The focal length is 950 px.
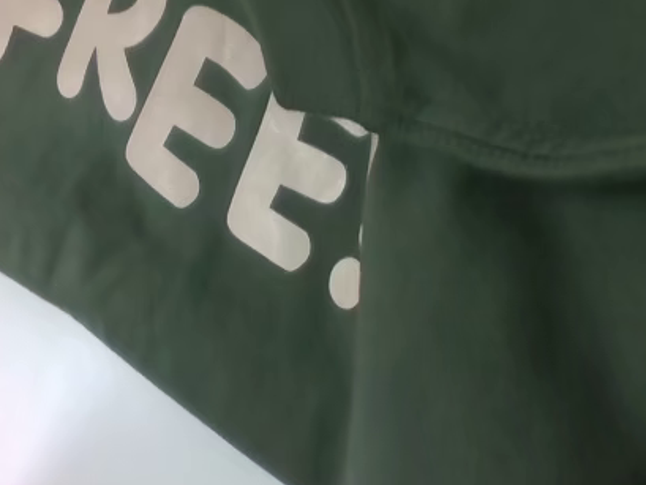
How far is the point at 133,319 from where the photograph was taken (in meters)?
0.285

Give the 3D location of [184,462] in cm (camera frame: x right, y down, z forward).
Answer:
(-4.1, 6.4, 27.9)

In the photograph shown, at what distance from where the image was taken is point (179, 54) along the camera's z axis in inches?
11.33

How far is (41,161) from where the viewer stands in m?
0.315

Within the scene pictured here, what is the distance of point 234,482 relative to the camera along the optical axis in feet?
0.884

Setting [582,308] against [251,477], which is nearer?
[582,308]

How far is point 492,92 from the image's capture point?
23.1cm

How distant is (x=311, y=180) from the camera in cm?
26.1

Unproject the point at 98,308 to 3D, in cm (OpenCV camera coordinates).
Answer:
(-6.8, 2.0, 29.1)

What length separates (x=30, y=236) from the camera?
0.311 metres

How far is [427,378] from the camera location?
0.742 ft

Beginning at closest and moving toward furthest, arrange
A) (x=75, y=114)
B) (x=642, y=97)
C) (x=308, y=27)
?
(x=642, y=97)
(x=308, y=27)
(x=75, y=114)

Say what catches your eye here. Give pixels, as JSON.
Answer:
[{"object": "shirt", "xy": [564, 184]}]

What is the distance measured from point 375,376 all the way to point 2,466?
0.150 meters

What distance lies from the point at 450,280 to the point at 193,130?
0.329 ft

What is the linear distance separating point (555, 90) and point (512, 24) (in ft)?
0.067

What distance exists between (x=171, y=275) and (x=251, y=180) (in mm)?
38

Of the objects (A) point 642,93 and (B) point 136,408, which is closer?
(A) point 642,93
